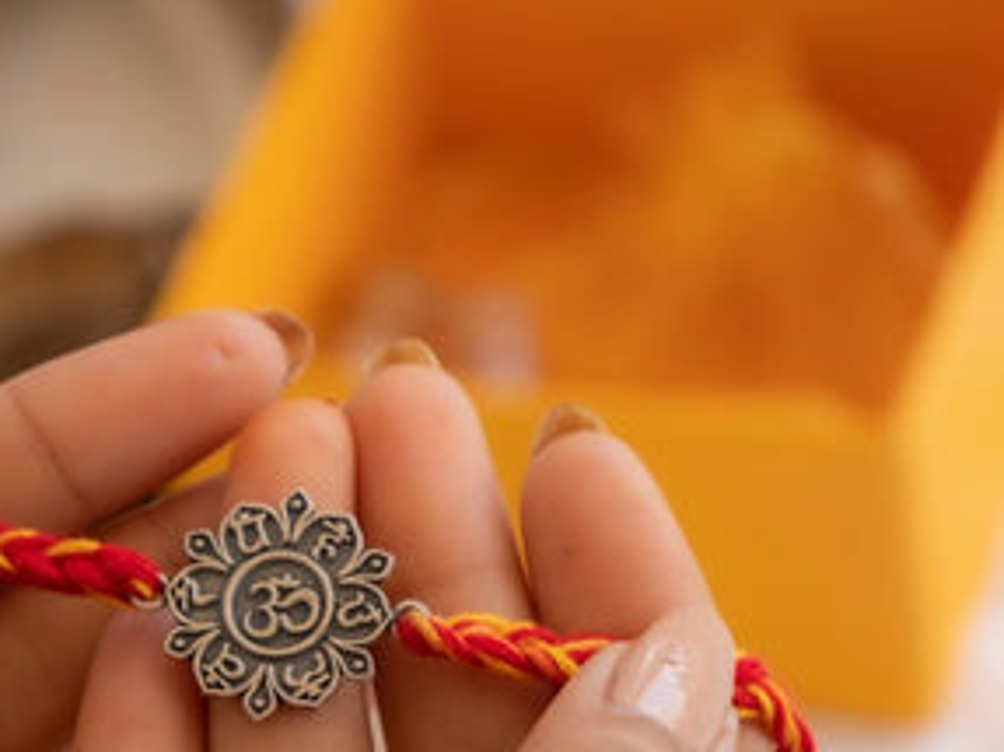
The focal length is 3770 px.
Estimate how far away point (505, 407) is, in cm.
42.3
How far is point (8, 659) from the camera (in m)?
0.351
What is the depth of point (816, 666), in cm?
44.1
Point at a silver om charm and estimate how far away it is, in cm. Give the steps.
Pixel: (278, 606)
Opposite edges: (169, 648), (390, 561)
Span in the image = sqrt((390 - 169)^2 + (648 - 561)^2) = 238 px
Actual span: about 2.1 cm
Distance from the camera = focal length * actual span / span in the image = 3770 * 2.1 / 238 = 33.3 cm
